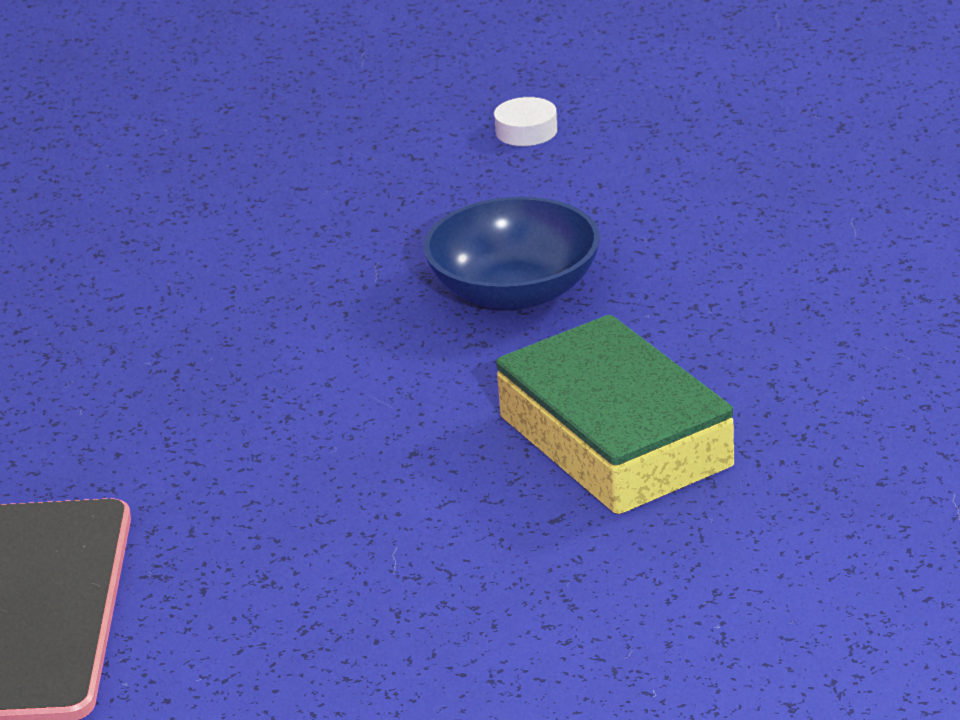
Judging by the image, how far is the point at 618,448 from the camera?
119.3cm

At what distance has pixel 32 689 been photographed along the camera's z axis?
3.674ft

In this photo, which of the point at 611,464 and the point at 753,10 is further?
the point at 753,10

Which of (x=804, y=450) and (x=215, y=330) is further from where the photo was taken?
(x=215, y=330)

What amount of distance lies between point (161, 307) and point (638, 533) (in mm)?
322

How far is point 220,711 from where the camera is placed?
1.112m

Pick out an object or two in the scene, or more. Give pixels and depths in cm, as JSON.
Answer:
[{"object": "cap", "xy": [525, 121], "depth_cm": 150.5}]

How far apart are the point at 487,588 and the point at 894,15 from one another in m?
0.593

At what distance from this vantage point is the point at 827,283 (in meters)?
1.362

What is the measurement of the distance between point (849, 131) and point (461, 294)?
27.8 cm

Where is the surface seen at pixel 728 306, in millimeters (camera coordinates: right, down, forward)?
(125, -27, 1350)

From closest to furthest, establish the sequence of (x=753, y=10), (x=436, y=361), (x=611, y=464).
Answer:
(x=611, y=464) → (x=436, y=361) → (x=753, y=10)

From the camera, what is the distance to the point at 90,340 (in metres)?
1.365

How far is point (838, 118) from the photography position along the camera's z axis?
1.509 m

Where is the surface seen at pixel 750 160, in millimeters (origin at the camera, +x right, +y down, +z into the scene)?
(149, -110, 1475)

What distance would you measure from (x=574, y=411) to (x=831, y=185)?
29.3 cm

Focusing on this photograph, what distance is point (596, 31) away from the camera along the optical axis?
63.91 inches

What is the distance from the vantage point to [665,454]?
47.39 inches
